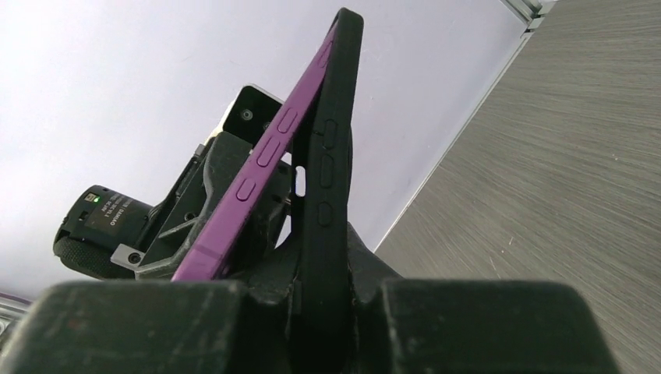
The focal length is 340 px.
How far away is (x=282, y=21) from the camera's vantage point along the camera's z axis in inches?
23.00

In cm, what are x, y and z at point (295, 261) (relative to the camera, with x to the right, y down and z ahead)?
(-1.0, 2.0, 9.3)

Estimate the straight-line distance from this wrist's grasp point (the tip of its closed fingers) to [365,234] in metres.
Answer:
0.64

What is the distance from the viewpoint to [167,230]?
0.575ft

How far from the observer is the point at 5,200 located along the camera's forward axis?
602 millimetres

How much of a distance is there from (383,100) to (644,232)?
18.12 inches

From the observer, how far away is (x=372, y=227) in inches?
30.33

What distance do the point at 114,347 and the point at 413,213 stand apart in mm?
641

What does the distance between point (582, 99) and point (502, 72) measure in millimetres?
218

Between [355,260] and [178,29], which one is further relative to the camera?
[178,29]

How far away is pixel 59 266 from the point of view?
26.07 inches

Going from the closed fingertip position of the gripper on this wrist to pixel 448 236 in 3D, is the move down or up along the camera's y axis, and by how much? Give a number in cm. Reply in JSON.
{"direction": "down", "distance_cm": 6.0}

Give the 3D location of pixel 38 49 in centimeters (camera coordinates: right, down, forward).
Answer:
(-46.7, -22.0, 53.0)

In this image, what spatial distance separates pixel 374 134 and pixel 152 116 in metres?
0.42

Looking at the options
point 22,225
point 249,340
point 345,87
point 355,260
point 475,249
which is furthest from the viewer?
point 22,225

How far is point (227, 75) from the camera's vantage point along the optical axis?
598mm

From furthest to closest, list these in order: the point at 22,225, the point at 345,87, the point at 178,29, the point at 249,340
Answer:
the point at 22,225, the point at 178,29, the point at 345,87, the point at 249,340

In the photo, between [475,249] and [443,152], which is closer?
[475,249]

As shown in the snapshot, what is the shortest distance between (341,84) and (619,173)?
0.39 meters

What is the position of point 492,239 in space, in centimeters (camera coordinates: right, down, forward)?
(21.8, 7.0, 45.8)

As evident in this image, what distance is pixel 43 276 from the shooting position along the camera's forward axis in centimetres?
66.4

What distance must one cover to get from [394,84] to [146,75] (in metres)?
0.45

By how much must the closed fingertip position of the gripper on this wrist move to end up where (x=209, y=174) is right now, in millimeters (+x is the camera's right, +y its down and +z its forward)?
(-59, -24, 21)

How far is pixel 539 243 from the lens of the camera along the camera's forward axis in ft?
1.30

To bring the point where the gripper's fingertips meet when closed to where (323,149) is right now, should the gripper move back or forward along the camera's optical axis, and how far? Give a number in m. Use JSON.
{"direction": "back", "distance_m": 0.048}

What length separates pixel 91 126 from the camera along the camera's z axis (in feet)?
1.92

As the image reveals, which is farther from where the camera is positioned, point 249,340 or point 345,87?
point 345,87
